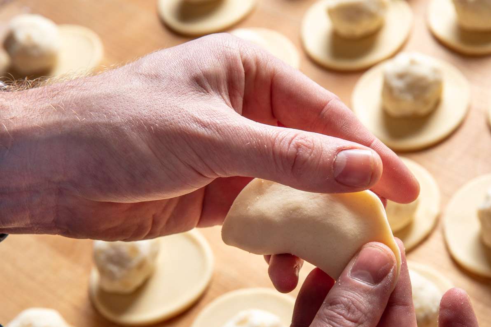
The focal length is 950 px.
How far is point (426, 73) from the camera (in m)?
0.56
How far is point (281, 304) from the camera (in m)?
0.52
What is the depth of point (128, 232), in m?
0.47
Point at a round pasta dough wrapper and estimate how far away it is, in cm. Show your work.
Position in the image: (306, 224)
Opposite edges: (226, 216), (391, 233)
Apparent size = √((391 − 226)² + (233 − 216)²) = 166 px
Real size ≈ 7.1 cm
Depth = focal length × real size / apparent size = 950 × 7.1 / 166 = 40.6 cm
